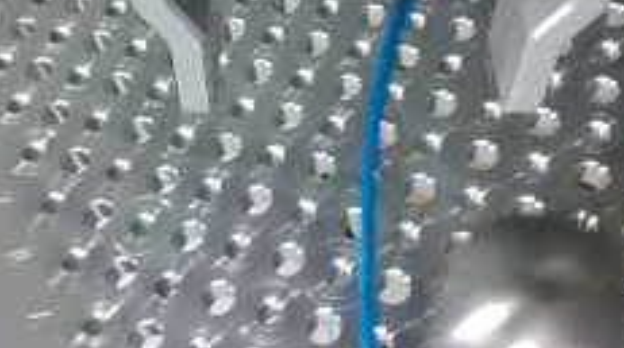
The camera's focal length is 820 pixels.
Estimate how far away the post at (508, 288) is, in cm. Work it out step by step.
Physical size ≈ 4.3 cm
Edge pixels: (444, 288), (622, 288)
Size in the image = 622 − 444 = 178 px
Depth = focal length × physical size / size in the image = 820 × 4.3 / 178 = 19.8 cm
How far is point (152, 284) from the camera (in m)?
0.217
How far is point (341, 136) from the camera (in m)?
0.236
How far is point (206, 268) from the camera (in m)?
0.217
